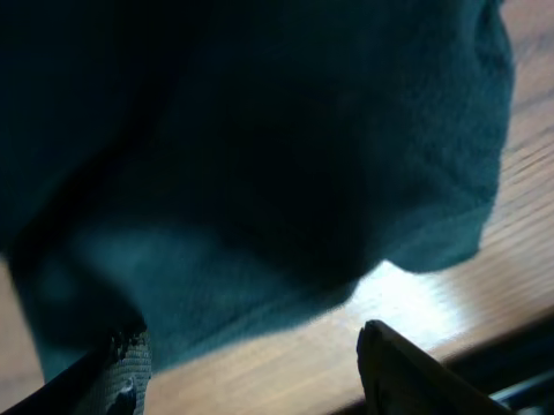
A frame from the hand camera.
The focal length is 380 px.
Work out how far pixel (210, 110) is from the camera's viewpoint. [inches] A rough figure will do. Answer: approx. 3 in
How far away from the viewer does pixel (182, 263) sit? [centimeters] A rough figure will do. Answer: approx. 11 cm
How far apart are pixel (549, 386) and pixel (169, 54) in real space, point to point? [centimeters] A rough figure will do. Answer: approx. 21 cm
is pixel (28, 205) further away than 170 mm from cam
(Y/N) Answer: N
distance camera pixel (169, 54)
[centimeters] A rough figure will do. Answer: approx. 7 cm
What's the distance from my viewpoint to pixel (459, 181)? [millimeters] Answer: approx. 106 mm
